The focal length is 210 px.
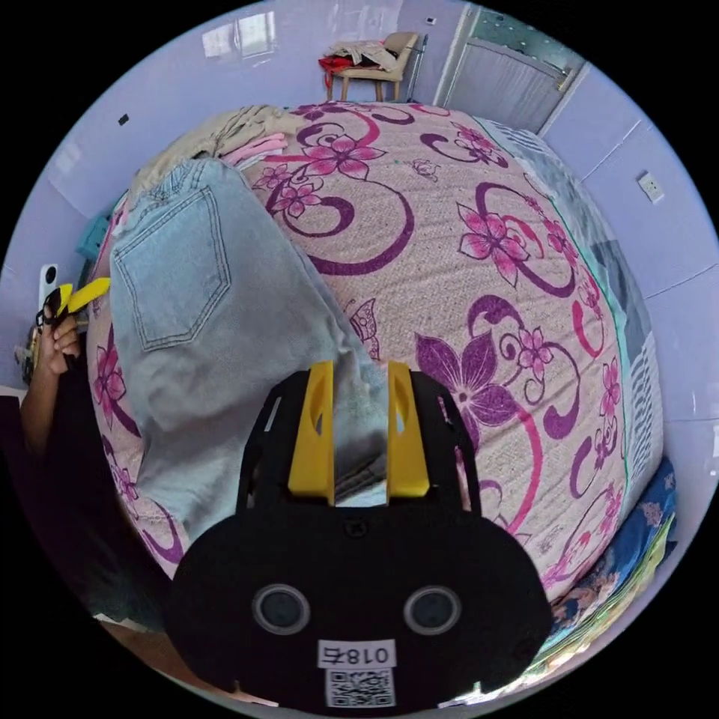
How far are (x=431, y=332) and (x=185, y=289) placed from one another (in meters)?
0.27

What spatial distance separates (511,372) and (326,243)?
0.810 ft

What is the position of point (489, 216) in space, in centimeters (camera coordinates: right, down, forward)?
(18.5, -22.0, 22.4)

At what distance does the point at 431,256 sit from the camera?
210 mm

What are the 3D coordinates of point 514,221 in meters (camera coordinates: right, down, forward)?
(0.239, -0.229, 0.229)

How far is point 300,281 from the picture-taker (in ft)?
0.61

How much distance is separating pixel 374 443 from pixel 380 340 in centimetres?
9.5

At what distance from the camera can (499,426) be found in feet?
0.63

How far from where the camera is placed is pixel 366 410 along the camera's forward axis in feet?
0.60

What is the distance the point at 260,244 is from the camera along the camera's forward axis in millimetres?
187

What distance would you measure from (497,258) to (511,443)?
224 mm

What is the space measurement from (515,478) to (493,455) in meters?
0.05

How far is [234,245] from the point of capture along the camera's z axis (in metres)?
0.18

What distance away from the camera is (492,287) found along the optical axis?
210 millimetres

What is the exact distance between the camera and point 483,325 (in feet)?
0.67

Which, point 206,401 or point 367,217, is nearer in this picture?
point 206,401

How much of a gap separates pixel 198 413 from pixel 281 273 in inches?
6.25

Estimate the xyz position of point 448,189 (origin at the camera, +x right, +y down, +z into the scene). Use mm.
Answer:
(125, -257, 224)

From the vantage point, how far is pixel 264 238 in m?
0.19
